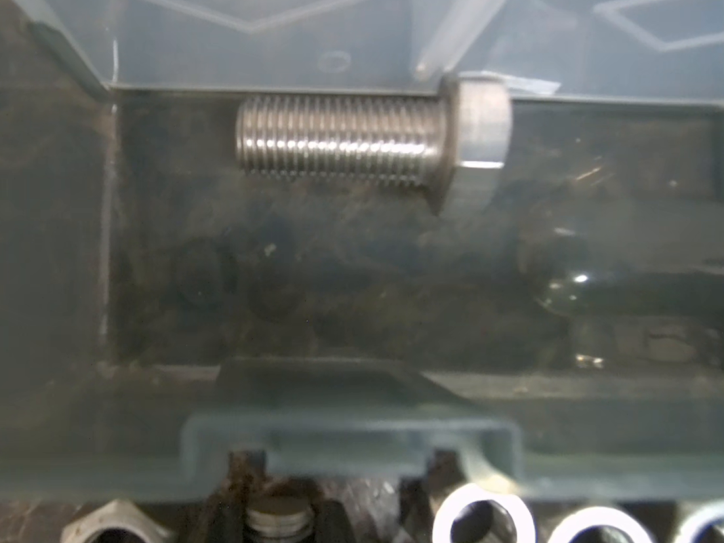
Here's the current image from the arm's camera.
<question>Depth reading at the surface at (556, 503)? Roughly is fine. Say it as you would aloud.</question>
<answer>one hundred four millimetres</answer>
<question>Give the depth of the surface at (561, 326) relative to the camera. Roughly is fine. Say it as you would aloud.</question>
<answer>one hundred eleven millimetres</answer>
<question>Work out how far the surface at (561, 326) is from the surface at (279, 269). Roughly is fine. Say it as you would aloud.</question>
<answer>sixty-five millimetres</answer>
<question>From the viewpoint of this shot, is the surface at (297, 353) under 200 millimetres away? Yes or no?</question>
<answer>yes</answer>
